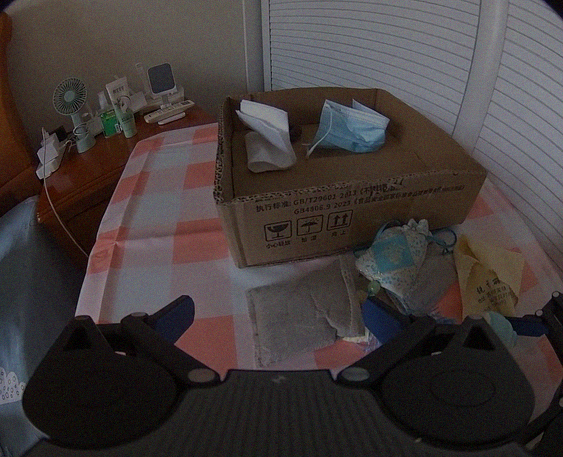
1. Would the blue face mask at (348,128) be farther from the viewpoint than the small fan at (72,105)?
No.
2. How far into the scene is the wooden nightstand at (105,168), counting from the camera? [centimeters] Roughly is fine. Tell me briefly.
In this image, the depth of the wooden nightstand at (105,168) is roughly 46 centimetres.
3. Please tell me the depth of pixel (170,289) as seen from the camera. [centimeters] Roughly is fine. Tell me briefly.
From where the picture was taken, pixel (170,289) is about 22 centimetres away.
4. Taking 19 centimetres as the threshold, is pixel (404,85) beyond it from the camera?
Yes.
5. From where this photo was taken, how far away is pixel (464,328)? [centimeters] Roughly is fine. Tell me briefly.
The z-distance from the camera to pixel (464,328) is 8 centimetres.
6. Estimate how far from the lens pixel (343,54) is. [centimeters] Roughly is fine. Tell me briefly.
Measured from the camera, pixel (343,54) is 56 centimetres away.
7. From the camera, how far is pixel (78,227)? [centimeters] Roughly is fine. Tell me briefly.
From where the picture was taken, pixel (78,227) is about 47 centimetres away.
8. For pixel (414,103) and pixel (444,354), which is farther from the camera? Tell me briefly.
For pixel (414,103) versus pixel (444,354), the deeper object is pixel (414,103).
